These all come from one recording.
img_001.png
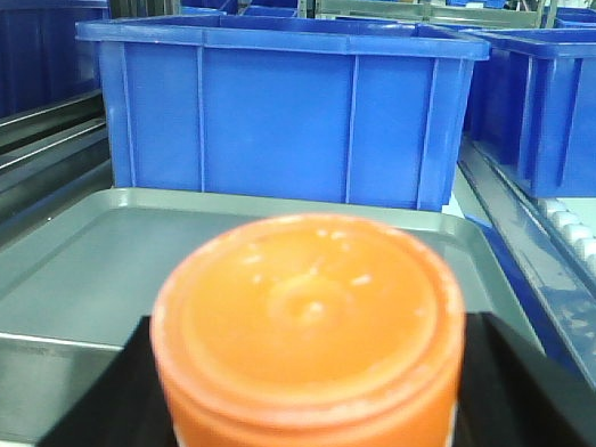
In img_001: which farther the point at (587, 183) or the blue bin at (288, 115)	point at (587, 183)
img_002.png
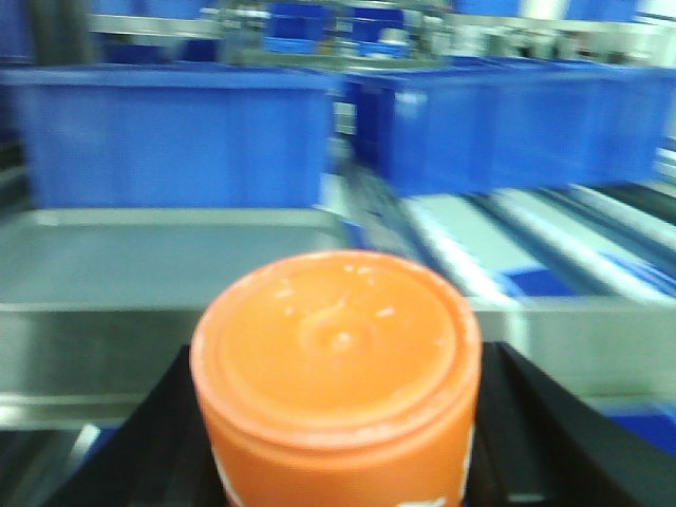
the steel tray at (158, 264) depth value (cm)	49
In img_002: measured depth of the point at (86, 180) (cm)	57
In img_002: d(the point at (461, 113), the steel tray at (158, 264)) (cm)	49
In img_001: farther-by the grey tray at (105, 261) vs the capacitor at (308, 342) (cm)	36
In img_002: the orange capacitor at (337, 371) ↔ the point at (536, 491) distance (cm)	4
